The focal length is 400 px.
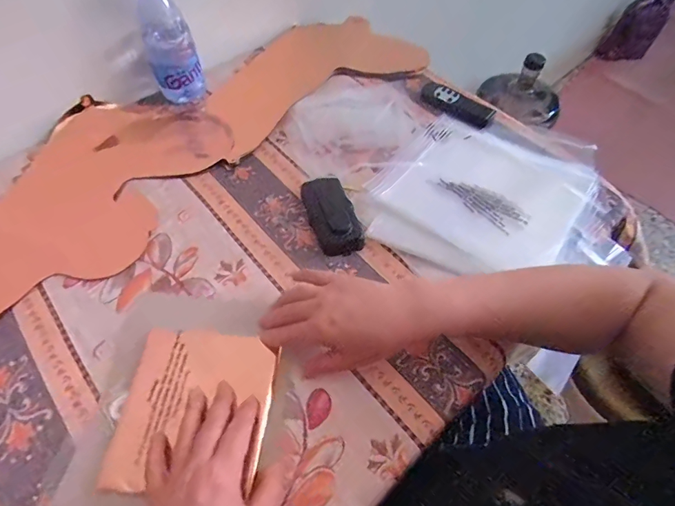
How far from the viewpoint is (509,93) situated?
122.0 cm

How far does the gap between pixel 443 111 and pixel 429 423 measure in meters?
0.423

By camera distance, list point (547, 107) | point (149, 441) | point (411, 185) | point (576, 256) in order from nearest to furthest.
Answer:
1. point (149, 441)
2. point (576, 256)
3. point (411, 185)
4. point (547, 107)

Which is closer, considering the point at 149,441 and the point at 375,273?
the point at 149,441

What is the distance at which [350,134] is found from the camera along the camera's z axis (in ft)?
1.739

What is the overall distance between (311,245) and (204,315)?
13.8 cm

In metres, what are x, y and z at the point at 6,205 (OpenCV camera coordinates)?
(-0.389, -0.055, 0.479)

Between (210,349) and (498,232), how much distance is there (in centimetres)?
33.0

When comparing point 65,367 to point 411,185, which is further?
point 411,185

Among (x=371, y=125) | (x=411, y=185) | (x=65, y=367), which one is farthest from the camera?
(x=371, y=125)

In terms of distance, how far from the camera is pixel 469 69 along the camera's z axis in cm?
126.3

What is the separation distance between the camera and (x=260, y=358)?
37.7 cm

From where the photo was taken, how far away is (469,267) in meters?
0.416

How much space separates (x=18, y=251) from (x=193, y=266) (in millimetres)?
191

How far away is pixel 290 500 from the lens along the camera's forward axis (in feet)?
1.032

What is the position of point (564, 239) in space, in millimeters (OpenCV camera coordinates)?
(251, -15, 429)

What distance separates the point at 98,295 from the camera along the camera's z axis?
1.363ft

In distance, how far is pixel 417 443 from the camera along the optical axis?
0.337 meters

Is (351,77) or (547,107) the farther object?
(547,107)

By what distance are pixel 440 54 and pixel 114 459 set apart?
1370 millimetres

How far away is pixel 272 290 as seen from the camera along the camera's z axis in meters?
0.419

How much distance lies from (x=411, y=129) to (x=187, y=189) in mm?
307

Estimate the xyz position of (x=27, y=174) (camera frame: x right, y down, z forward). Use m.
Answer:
(-0.388, -0.099, 0.511)
